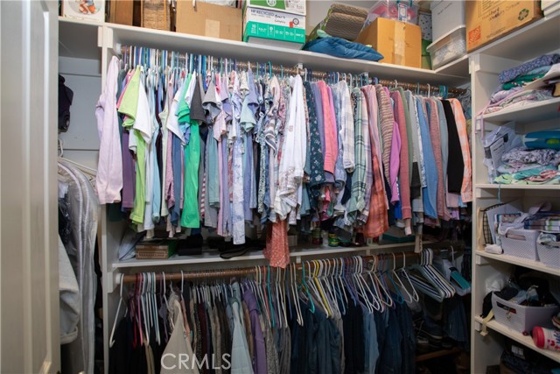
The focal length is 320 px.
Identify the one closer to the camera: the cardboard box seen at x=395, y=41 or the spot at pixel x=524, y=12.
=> spot at pixel x=524, y=12
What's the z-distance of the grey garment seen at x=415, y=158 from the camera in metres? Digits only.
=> 1.60
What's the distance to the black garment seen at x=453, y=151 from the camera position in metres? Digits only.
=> 1.68
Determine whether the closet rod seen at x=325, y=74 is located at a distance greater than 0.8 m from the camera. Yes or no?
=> yes
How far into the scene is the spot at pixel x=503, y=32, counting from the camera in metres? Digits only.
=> 1.48
